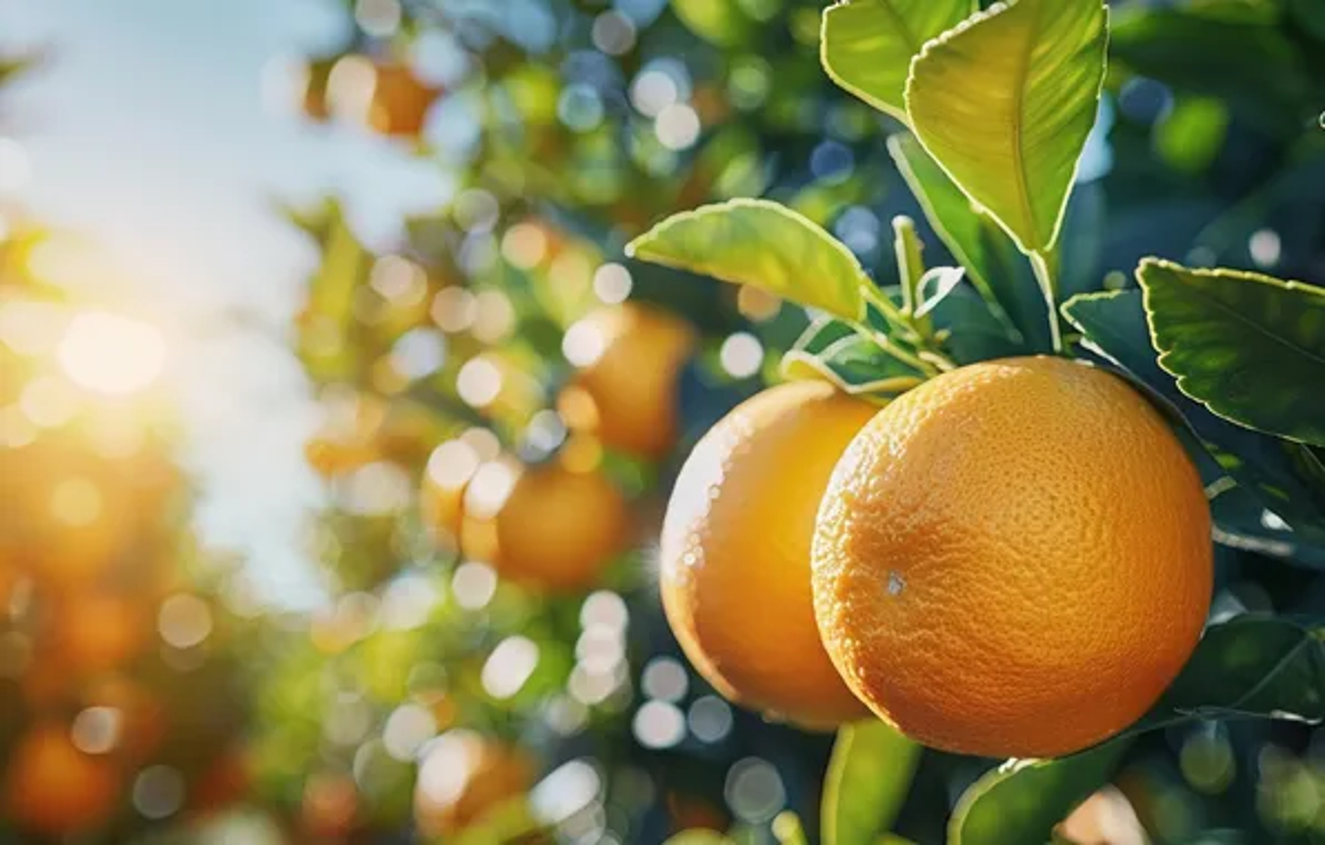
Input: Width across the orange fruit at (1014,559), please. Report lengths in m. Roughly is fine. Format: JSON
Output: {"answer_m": 0.07}
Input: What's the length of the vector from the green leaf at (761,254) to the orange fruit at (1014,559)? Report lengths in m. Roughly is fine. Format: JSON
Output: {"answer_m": 0.09}
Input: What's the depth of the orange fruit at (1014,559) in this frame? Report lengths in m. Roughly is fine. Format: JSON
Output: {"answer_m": 0.34}
